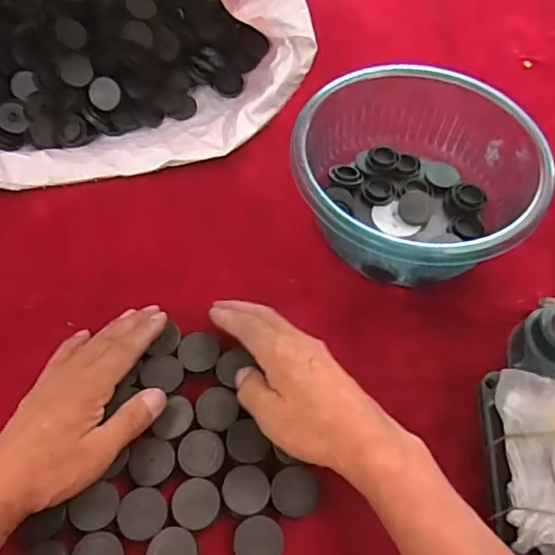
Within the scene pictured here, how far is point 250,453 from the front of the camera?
393 mm

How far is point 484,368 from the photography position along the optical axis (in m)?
0.449

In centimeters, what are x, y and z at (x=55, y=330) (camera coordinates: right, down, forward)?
(-18.5, 4.4, 46.0)

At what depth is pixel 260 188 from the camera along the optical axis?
54.2 cm

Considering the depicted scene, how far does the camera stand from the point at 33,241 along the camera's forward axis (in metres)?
0.508

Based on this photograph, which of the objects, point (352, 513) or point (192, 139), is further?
point (192, 139)

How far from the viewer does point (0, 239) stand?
0.509 meters

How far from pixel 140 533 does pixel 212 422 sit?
8.7 centimetres

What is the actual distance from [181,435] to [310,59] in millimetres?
378

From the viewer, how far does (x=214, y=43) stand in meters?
0.662

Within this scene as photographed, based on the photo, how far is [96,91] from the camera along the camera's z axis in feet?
1.869

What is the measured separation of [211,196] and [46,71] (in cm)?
23.0

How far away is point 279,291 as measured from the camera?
48.9 centimetres

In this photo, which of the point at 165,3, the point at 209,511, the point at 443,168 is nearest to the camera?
the point at 209,511

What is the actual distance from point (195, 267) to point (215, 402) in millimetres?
135

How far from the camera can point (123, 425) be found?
37.7 centimetres

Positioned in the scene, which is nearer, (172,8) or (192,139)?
(192,139)

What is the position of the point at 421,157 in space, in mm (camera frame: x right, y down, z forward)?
(149, -124, 571)

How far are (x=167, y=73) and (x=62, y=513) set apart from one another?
0.448 metres

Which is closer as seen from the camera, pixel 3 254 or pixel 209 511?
pixel 209 511

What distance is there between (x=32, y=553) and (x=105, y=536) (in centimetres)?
4.6

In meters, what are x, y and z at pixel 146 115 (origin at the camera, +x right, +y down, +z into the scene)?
(-0.140, -0.173, 0.591)

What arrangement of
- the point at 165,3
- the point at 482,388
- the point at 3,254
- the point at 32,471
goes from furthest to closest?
the point at 165,3 > the point at 3,254 > the point at 482,388 > the point at 32,471
